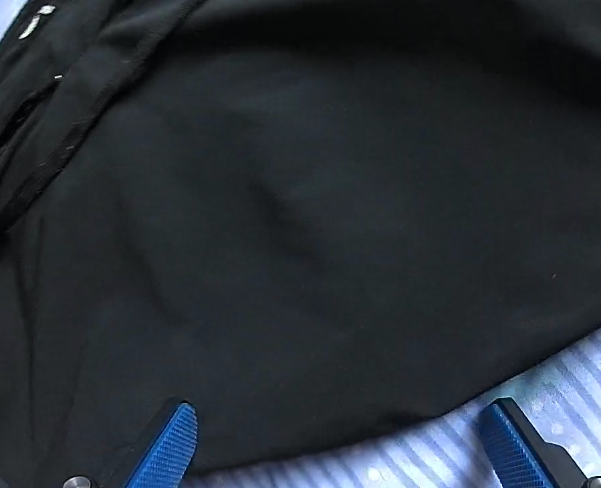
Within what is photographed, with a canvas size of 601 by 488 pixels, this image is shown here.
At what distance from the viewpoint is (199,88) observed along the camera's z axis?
15.6cm

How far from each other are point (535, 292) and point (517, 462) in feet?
0.146

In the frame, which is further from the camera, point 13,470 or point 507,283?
point 13,470

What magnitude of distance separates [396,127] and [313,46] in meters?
0.048

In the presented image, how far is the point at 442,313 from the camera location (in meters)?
0.102

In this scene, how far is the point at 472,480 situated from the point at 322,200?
95 mm

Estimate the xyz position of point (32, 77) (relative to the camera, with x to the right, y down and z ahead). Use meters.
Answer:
(-0.180, -0.115, 0.215)

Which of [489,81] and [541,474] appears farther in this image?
[489,81]

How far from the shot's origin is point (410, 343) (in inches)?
4.06

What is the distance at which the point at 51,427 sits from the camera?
149 millimetres

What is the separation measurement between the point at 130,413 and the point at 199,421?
3.3 centimetres

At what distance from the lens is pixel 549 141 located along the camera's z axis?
4.02 inches

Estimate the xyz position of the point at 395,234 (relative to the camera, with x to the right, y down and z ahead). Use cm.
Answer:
(2.6, -0.3, 11.3)

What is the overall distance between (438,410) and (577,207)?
2.71 inches

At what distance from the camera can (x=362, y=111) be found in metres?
0.127

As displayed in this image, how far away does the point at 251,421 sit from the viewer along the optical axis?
111mm

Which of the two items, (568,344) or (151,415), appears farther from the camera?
(151,415)

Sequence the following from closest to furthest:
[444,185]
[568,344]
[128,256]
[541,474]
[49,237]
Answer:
[541,474]
[568,344]
[444,185]
[128,256]
[49,237]

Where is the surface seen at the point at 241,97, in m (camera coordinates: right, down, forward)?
(-0.023, -0.055, 0.147)

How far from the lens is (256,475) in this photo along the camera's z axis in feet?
0.390

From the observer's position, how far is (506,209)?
4.06 inches

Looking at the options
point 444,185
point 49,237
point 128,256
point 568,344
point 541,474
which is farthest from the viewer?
point 49,237

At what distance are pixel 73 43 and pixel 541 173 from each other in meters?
0.257
